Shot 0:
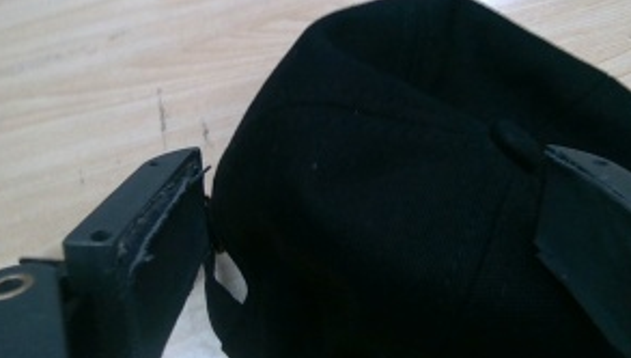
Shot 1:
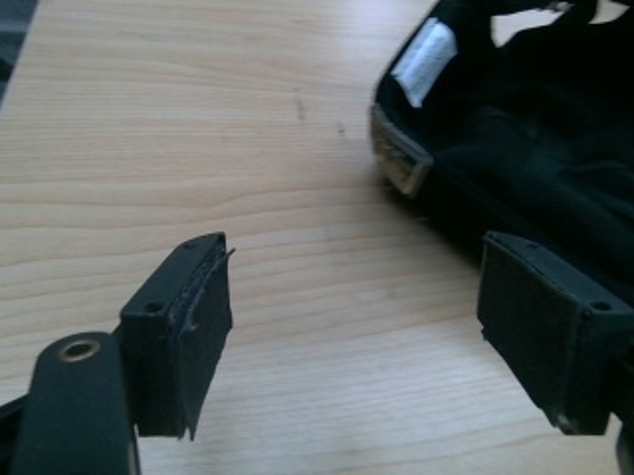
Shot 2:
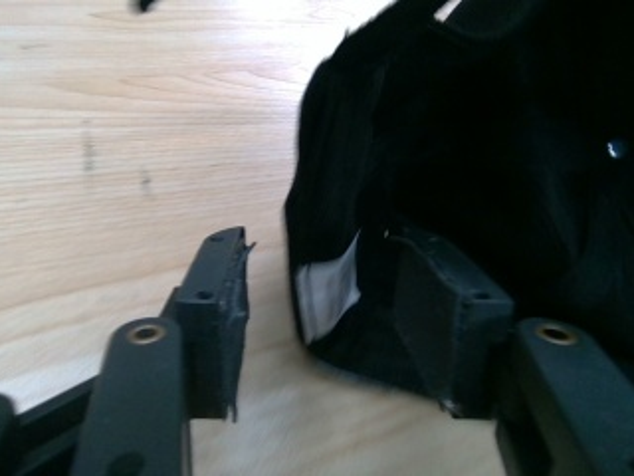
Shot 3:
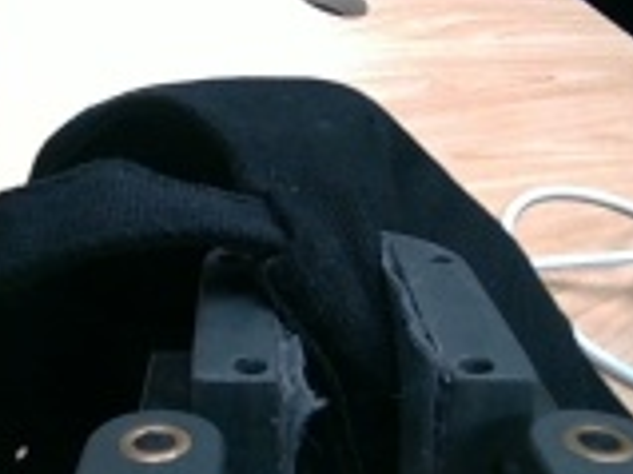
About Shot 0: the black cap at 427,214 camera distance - 10cm.
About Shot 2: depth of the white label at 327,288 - 12cm.
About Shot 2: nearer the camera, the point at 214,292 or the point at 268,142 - The point at 214,292.
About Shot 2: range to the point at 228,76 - 21cm.
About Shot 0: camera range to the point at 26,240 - 22cm.
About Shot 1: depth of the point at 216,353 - 9cm.
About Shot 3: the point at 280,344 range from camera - 9cm.
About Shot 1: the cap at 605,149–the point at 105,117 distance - 27cm.
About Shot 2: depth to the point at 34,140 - 16cm.
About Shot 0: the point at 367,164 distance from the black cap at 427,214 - 2cm.
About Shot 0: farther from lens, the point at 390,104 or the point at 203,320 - The point at 203,320.
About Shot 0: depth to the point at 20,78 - 27cm.
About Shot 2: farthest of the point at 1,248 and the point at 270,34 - The point at 270,34.
